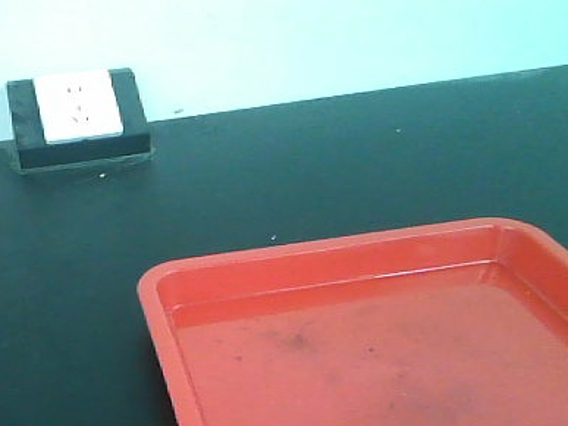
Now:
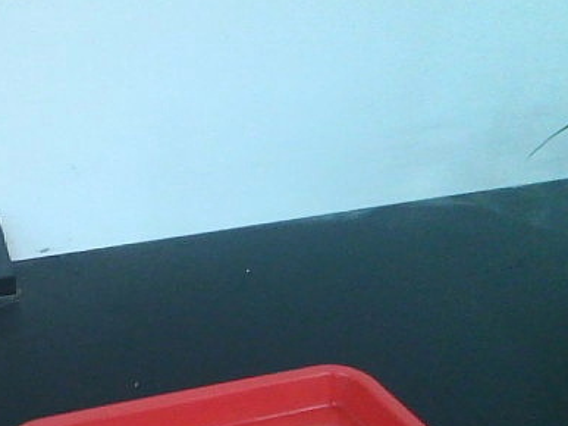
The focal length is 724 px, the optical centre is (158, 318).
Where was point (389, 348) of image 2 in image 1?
[562, 209]
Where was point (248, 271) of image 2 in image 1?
[399, 131]
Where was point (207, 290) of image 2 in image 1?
[352, 150]
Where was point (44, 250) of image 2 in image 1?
[178, 111]
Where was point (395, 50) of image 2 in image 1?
out of view
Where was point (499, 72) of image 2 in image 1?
out of view
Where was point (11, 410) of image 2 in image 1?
[146, 257]
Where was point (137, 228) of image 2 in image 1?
[276, 88]
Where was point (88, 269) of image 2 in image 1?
[224, 130]
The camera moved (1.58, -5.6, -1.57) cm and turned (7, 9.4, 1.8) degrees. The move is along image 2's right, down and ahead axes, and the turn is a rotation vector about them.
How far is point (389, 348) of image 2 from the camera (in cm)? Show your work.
Match in image 1: (562, 209)
Lens distortion: too large to triangulate
Depth by eye ≈ 75.5 cm
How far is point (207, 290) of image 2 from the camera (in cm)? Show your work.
Match in image 1: (352, 150)
Lens distortion: small
With the camera's turn undone = (352, 150) rotated by (-7, -9.4, -1.8) degrees = (223, 241)
Parallax in y = 241 - 290 = -49 px
Pixels from centre = 241 - 318 = -77 px
Depth = (focal length * move down - pixels from centre * move ahead) / parallax = (724 * (-5.6) - (-77) * (-1.57)) / (-49) = (-4054.4 - 120.89) / (-49) = -4175.29 / (-49) = 85.2 cm
